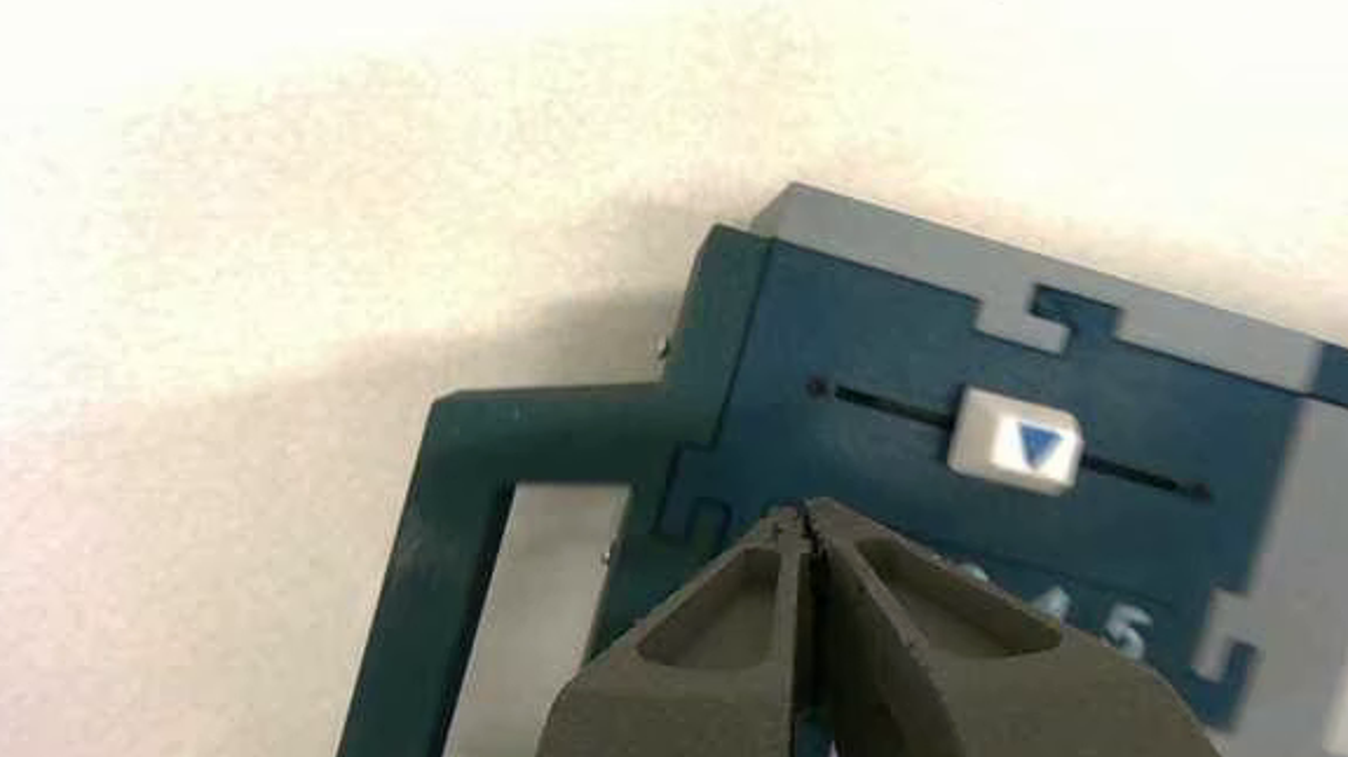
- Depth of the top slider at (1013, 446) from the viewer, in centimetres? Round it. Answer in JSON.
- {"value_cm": 17}
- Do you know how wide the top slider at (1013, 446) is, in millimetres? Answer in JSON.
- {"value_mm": 14}
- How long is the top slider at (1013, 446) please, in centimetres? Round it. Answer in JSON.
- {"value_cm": 2}
